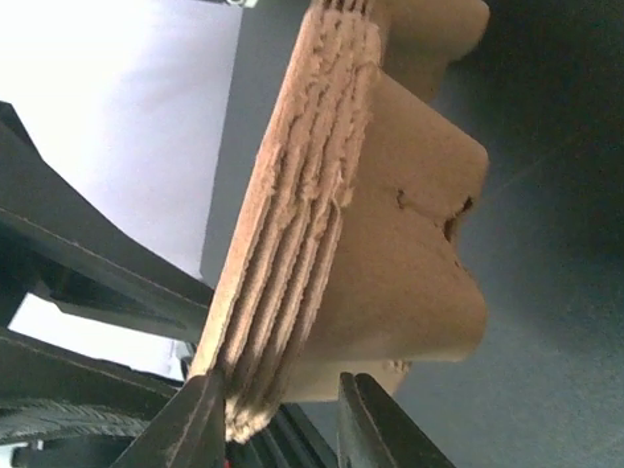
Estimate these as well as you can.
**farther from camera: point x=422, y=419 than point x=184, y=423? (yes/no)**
yes

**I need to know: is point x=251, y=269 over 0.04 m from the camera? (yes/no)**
yes

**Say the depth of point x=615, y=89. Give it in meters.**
0.153

